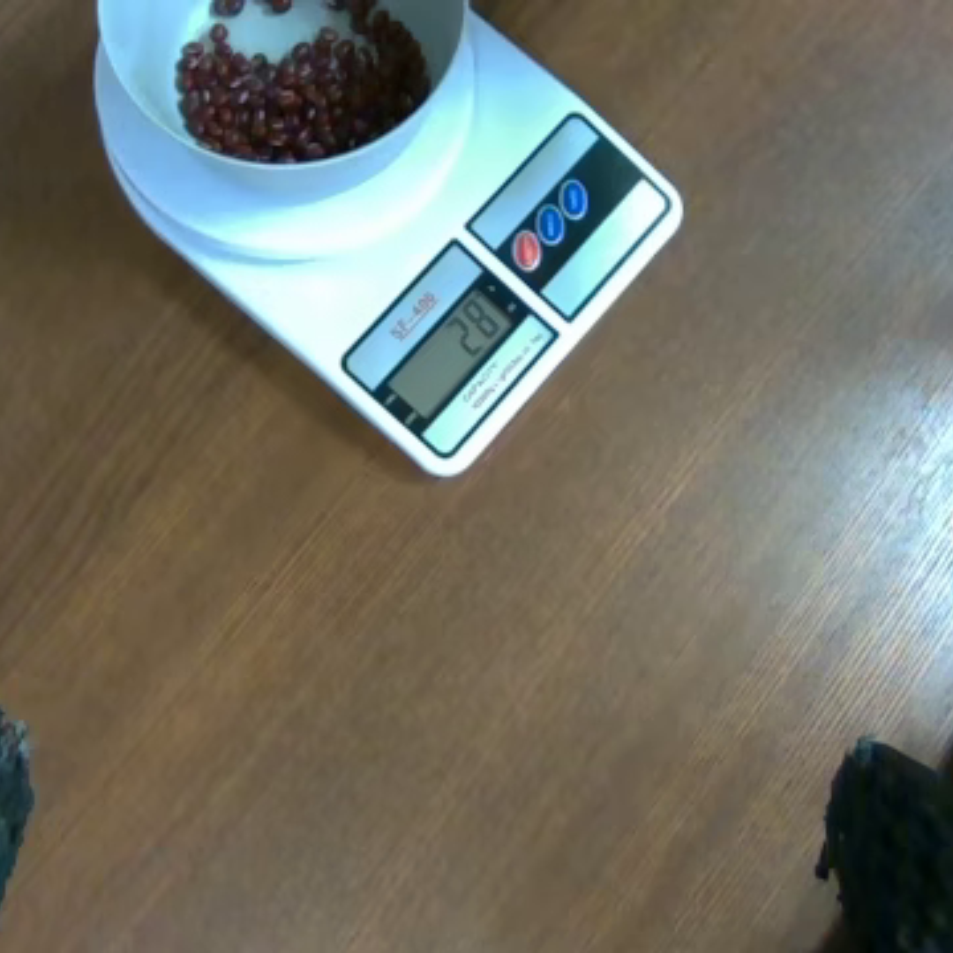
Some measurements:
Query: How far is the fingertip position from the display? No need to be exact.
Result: 25 cm
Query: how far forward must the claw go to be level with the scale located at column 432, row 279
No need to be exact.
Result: 26 cm
